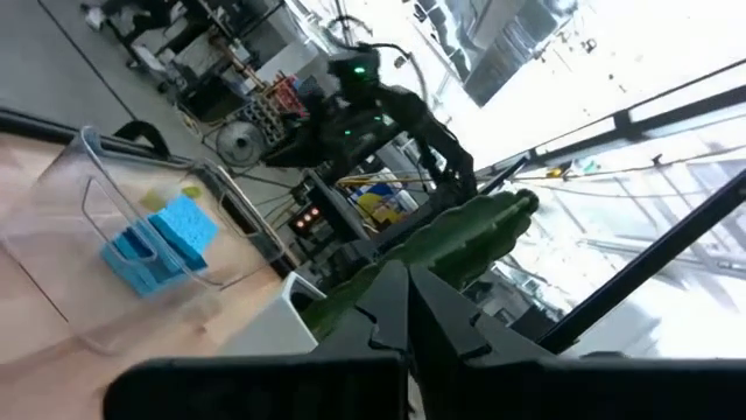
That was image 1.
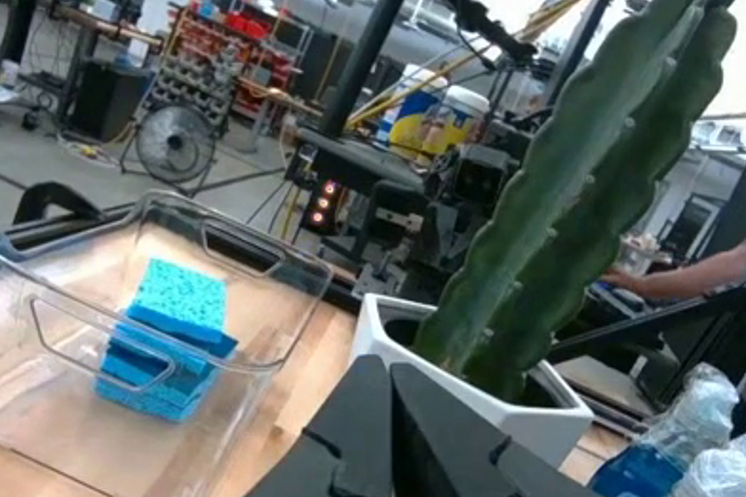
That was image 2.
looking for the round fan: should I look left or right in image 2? left
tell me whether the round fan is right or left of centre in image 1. left
